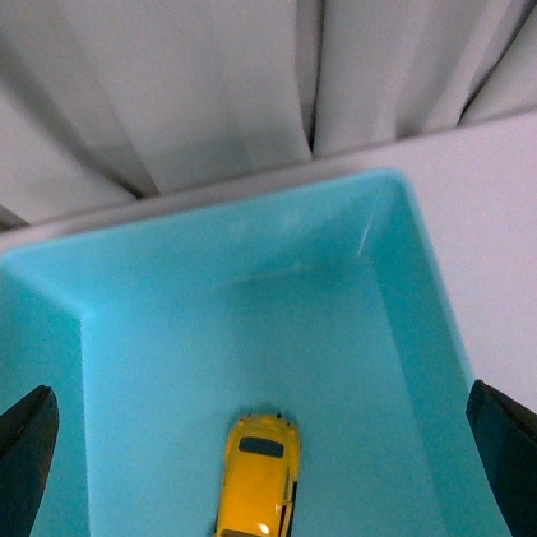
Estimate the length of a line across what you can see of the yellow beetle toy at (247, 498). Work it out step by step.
Physical size ~ 4.3 cm
Opposite edges: (219, 495), (294, 504)
Size in pixels = sqrt((294 - 219)**2 + (504 - 495)**2) = 76 px
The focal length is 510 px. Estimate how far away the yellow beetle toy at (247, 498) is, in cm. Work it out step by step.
Depth = focal length * physical size / size in pixels = 510 * 4.3 / 76 = 28.9 cm
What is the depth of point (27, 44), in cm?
25.3
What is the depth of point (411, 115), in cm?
36.0
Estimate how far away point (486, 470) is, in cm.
9.5
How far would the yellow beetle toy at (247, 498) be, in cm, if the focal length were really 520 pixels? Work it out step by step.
Depth = focal length * physical size / size in pixels = 520 * 4.3 / 76 = 29.4 cm
